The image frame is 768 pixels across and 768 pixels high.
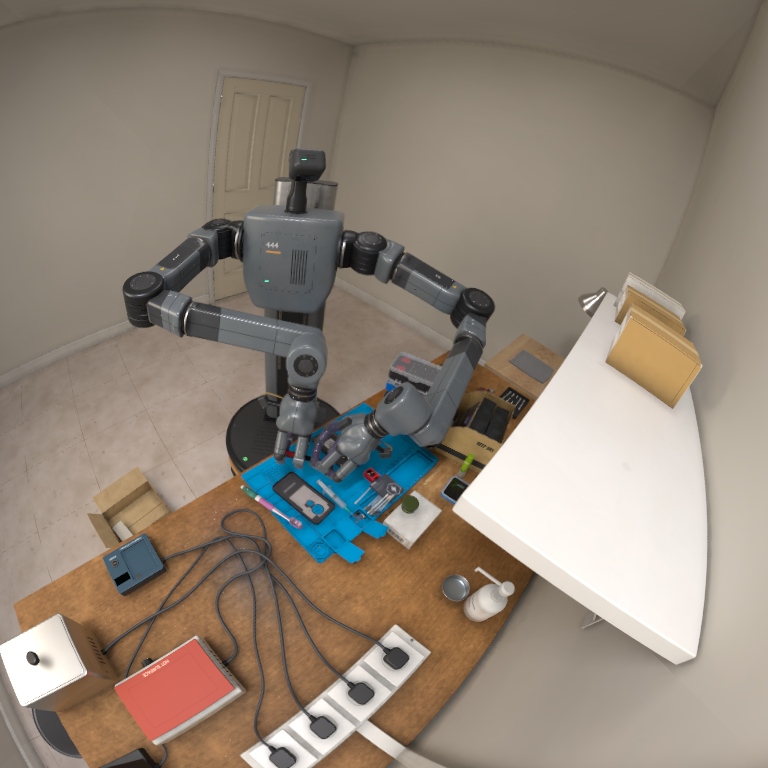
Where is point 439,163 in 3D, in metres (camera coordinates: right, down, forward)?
(0.427, -1.698, 2.249)

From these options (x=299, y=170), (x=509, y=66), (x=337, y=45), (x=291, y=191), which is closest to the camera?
(x=299, y=170)

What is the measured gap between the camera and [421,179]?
240.8 centimetres

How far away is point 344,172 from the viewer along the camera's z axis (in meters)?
2.856

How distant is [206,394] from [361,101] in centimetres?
281.6

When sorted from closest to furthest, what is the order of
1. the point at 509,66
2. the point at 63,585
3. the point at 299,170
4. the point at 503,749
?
the point at 503,749
the point at 63,585
the point at 299,170
the point at 509,66

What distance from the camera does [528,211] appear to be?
6.551 feet

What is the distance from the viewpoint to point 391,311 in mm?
3157

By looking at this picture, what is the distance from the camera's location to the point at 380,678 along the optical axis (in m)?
0.463

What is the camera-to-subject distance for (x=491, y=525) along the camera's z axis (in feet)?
0.683

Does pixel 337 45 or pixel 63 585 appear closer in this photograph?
pixel 63 585

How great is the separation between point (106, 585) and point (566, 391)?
0.896 m

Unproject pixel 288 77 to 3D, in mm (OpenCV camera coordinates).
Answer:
(-796, -2555, 1980)

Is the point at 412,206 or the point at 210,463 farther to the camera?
the point at 412,206

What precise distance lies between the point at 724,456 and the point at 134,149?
300.4 cm

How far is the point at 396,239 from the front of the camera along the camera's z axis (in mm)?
2811

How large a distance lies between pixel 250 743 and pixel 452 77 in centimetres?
337.0

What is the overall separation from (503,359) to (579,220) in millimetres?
1237

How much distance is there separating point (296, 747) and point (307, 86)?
3.708 metres

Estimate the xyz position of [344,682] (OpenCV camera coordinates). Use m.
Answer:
(-0.069, 0.524, 0.441)

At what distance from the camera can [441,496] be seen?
2.792 ft

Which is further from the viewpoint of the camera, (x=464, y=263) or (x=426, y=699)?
(x=464, y=263)

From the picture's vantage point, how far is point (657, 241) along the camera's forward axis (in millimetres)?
1499
